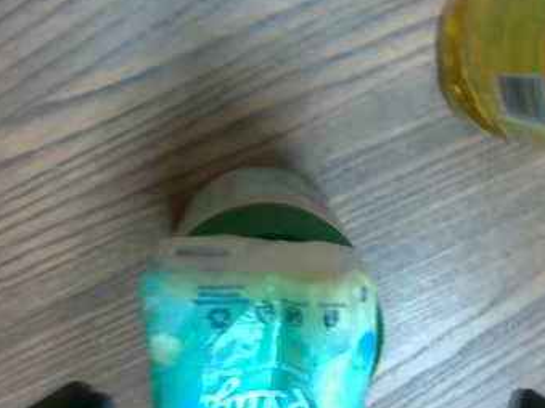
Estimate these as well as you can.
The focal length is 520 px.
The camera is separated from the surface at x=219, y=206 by 0.162 m.
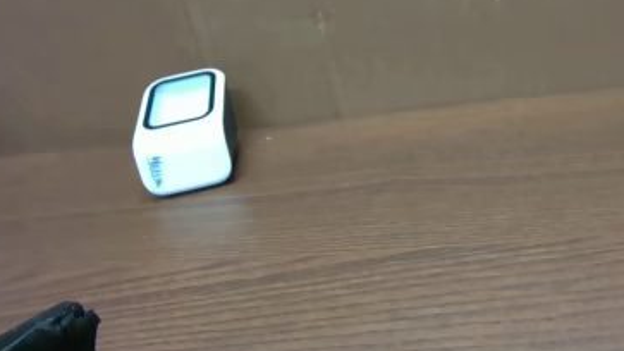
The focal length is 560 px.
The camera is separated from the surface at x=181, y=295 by 0.441 m.
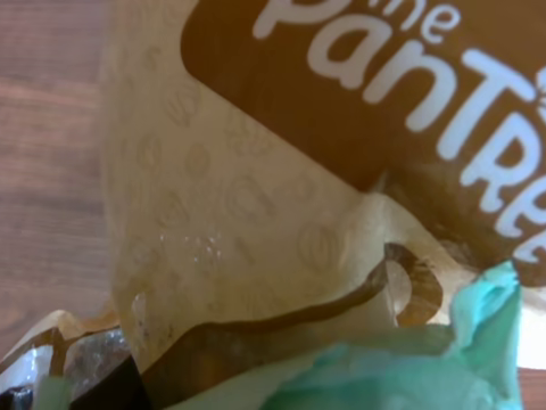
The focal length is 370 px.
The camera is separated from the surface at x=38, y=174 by 0.239 m.
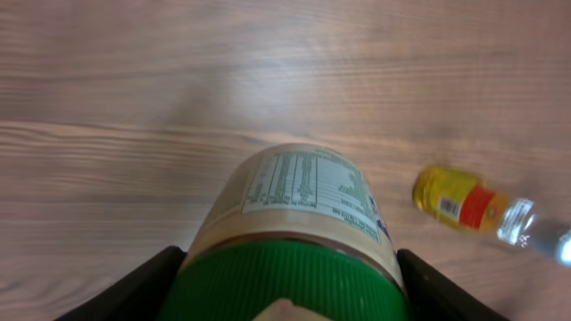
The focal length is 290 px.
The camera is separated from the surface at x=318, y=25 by 0.312 m.
